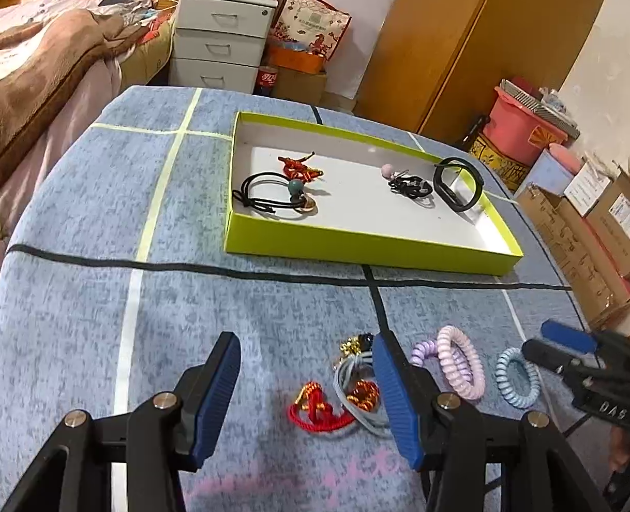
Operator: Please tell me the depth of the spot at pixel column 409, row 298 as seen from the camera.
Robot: 22.5 cm, roughly.
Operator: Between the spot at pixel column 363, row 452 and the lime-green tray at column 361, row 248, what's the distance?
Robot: That's roughly 13.1 cm.
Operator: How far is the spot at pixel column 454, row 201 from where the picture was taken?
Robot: The spot at pixel column 454, row 201 sits about 33.5 cm away.
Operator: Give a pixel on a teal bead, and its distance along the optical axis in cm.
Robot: column 296, row 187, 25.4 cm
